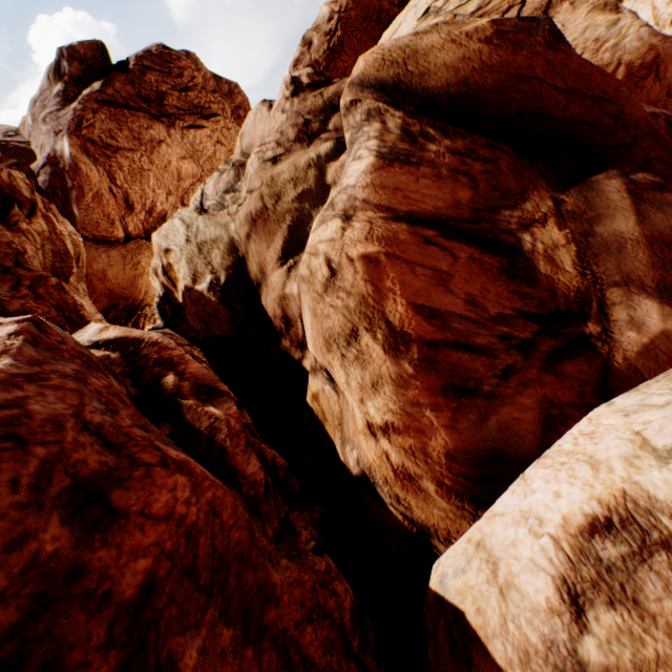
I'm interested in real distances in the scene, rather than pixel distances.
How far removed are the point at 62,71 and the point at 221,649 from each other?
3635 centimetres

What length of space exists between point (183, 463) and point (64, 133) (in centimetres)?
2912

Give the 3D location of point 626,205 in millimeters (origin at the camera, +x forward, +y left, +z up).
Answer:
(5699, -4924, 2217)

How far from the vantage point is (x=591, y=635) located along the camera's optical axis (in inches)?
94.7

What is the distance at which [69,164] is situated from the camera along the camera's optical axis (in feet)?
71.5

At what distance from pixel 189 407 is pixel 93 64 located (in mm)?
34564

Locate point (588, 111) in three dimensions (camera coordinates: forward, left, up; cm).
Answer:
(663, -498, 443)

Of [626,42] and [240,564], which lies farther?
[626,42]

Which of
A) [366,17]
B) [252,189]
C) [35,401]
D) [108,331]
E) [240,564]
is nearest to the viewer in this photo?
[35,401]

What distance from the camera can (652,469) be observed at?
2.51 metres

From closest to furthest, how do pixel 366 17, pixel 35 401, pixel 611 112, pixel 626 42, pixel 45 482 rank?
pixel 45 482
pixel 35 401
pixel 611 112
pixel 626 42
pixel 366 17

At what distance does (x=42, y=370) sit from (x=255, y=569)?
2762 mm

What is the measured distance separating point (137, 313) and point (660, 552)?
91.6ft

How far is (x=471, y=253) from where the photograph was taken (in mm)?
5719

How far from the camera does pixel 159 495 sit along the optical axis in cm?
264

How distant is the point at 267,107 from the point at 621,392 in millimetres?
12721

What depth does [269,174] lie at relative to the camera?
8.47 metres

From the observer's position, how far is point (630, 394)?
11.0 feet

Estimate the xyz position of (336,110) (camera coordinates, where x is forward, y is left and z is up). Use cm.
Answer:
(965, -2, 647)

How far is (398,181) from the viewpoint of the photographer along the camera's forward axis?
599cm

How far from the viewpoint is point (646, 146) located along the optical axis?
6539mm

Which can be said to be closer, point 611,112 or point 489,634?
point 489,634

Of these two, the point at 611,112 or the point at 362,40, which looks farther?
the point at 362,40
